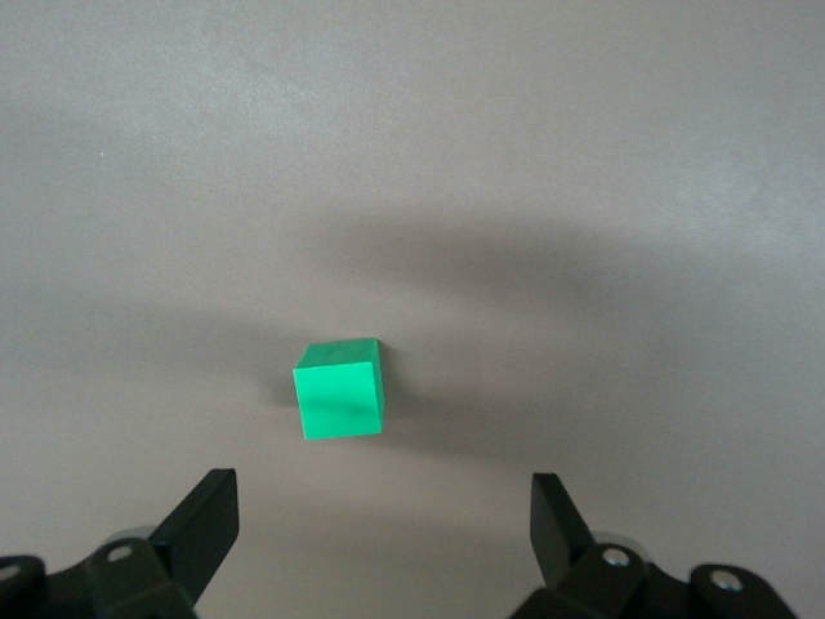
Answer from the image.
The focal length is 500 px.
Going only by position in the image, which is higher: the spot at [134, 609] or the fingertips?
the fingertips
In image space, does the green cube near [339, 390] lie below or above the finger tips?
above
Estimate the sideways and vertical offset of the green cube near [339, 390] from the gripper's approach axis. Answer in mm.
21 mm left, 28 mm up
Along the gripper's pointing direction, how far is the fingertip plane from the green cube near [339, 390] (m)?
0.044 m
